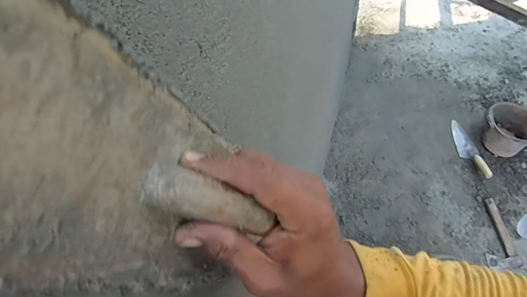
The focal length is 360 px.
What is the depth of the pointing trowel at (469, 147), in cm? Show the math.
Edge pixels: (451, 121), (488, 178)
True size ≈ 32.3 cm
Size in the image = √((488 − 451)² + (178 − 121)²) = 68 px
Depth = focal length × true size / size in the image = 360 × 32.3 / 68 = 171.0 cm
